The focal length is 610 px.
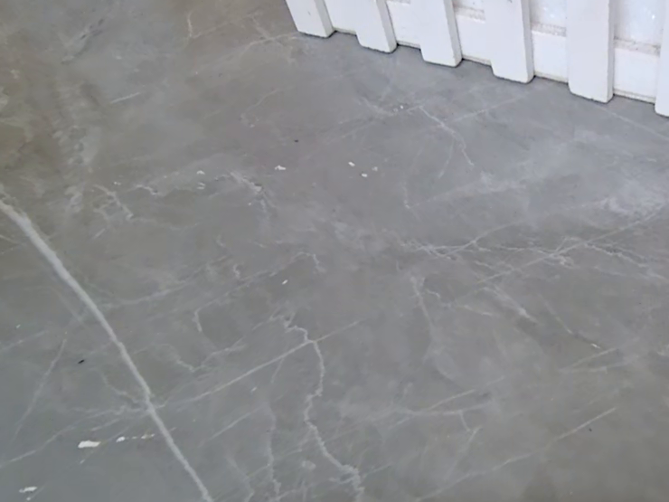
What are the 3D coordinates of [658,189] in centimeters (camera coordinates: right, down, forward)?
(11.6, -2.2, 20.1)

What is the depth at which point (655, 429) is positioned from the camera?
0.149 metres

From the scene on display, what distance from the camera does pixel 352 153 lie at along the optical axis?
263 millimetres

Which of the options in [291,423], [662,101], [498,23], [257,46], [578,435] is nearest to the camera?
[578,435]

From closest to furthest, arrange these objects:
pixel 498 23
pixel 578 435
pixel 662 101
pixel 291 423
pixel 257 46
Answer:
pixel 578 435
pixel 291 423
pixel 662 101
pixel 498 23
pixel 257 46

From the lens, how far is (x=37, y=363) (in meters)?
0.235

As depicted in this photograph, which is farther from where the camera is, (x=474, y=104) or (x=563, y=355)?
(x=474, y=104)

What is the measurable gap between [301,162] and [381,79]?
5.7 centimetres

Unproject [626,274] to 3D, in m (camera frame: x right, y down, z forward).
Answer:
(0.095, 0.006, 0.183)

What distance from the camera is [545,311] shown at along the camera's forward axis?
18.5cm

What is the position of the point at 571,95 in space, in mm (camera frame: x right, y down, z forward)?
(100, -62, 247)

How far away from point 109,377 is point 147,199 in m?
0.079

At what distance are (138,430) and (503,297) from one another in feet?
0.379

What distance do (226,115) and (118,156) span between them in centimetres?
4.6

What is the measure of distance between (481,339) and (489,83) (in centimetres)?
12.7

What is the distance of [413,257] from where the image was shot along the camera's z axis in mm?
216

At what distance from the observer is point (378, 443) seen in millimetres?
175

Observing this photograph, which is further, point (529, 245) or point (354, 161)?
point (354, 161)

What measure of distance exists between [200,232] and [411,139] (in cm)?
8.7

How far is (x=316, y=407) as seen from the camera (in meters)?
0.190

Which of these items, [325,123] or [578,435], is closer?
[578,435]

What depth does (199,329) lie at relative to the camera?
224mm

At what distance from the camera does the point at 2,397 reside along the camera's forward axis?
0.230 meters
